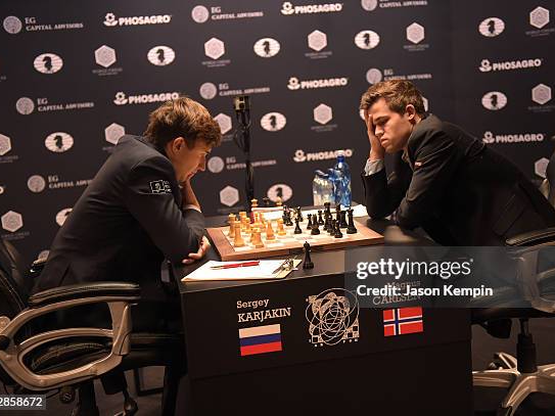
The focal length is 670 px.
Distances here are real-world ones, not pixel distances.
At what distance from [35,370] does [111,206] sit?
569mm

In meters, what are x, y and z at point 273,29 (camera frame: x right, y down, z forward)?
(-0.03, -1.37, 5.14)

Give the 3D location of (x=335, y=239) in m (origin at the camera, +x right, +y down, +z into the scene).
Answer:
(0.21, 0.11, 2.37)

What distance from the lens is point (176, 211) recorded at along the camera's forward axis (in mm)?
2264

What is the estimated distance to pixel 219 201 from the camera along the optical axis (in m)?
5.25

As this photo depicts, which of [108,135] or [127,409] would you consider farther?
[108,135]

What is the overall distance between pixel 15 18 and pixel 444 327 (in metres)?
4.05

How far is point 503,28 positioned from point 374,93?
2.97m

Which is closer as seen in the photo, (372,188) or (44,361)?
(44,361)

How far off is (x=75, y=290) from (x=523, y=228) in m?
1.57

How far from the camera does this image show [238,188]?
527 cm

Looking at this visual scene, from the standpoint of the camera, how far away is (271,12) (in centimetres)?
512

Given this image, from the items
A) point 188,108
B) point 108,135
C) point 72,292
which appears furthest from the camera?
point 108,135

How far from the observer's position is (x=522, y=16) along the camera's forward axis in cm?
513

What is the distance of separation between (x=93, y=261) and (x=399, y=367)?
107 cm

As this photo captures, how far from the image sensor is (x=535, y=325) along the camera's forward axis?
3.54m

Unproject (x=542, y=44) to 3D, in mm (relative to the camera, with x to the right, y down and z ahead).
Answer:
(2027, -1253, 5105)

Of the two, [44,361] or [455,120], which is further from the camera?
[455,120]

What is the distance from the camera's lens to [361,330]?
211cm

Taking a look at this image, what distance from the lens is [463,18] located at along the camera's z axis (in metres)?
5.25

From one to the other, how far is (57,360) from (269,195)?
335cm

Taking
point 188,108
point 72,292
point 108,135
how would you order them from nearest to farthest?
point 72,292, point 188,108, point 108,135

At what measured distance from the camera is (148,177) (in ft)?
7.32
